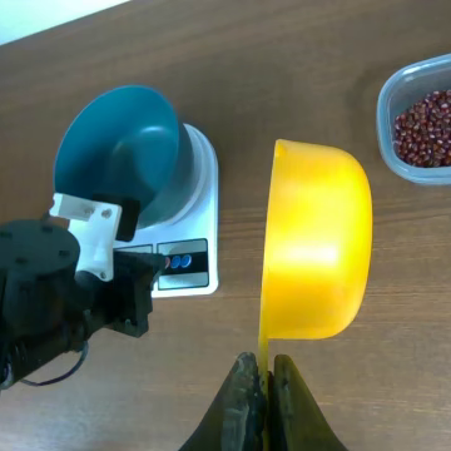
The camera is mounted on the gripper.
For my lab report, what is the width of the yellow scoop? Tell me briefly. The breadth of the yellow scoop is about 2.7 cm.
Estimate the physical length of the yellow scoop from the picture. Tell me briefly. At its longest, the yellow scoop measures roughly 5.2 cm.
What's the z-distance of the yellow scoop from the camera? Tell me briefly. The range from the camera to the yellow scoop is 10.0 cm.
